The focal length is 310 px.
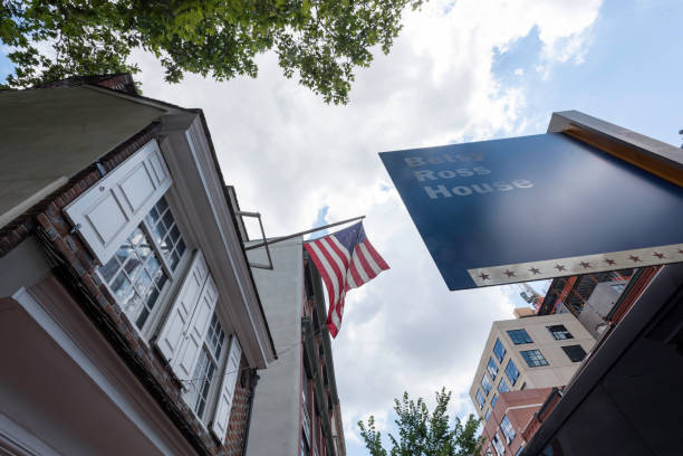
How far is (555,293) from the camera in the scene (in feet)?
142

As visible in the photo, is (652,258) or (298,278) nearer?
(652,258)

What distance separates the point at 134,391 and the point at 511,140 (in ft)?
17.5

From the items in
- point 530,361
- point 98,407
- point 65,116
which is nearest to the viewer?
point 98,407

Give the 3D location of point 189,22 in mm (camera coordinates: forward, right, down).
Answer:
(5527, -2714, -3648)

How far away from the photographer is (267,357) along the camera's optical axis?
8414 millimetres

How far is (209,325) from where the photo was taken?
20.4 feet

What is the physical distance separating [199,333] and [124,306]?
182cm

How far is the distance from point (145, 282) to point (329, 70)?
289 inches

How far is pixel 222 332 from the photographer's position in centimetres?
722

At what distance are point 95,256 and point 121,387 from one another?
1.49 metres

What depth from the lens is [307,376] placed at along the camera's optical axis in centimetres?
1530

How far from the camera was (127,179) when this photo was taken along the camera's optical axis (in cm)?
403

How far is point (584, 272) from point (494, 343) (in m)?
52.9

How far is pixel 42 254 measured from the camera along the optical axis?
2641mm

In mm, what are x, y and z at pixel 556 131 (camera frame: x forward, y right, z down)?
(4094, 2834, -1274)

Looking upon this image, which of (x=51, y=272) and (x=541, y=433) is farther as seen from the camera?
(x=541, y=433)

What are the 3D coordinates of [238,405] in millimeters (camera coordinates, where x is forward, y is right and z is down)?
(7320, -2435, 4173)

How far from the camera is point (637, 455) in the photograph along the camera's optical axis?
2934mm

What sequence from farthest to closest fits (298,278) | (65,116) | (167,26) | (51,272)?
1. (298,278)
2. (167,26)
3. (65,116)
4. (51,272)

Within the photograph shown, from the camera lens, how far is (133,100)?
18.4 feet

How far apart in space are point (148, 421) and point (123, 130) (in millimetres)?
3906

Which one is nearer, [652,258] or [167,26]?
[652,258]
